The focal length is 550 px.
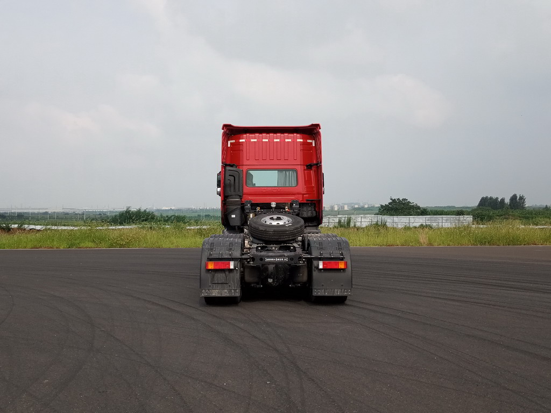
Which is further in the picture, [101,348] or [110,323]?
[110,323]

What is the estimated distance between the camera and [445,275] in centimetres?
1261

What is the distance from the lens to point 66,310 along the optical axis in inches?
325

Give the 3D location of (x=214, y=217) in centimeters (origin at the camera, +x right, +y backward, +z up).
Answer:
(-678, -6203, -124)

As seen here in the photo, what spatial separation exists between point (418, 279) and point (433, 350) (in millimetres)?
6032

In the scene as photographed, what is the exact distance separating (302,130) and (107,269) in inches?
242

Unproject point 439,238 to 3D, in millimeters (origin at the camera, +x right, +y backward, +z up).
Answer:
(7110, -23953, -1385)

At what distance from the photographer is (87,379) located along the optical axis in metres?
4.88

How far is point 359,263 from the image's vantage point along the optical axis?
1522 centimetres

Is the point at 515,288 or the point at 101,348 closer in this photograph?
the point at 101,348

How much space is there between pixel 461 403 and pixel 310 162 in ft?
25.2

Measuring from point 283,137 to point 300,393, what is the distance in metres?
7.70

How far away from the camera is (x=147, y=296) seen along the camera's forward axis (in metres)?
9.57

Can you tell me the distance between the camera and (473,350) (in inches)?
231

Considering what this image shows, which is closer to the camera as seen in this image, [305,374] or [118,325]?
[305,374]

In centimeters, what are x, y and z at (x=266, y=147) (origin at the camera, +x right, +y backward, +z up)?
(-18, -1152, 124)

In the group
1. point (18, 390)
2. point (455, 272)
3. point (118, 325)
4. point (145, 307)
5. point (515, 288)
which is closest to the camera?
point (18, 390)

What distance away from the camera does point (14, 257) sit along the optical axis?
58.5ft

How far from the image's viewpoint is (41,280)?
1166 cm

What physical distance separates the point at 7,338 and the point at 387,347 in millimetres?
4359

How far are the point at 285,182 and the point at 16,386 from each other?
727 cm

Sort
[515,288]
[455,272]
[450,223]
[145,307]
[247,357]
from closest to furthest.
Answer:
1. [247,357]
2. [145,307]
3. [515,288]
4. [455,272]
5. [450,223]

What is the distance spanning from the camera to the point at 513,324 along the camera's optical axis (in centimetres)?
720
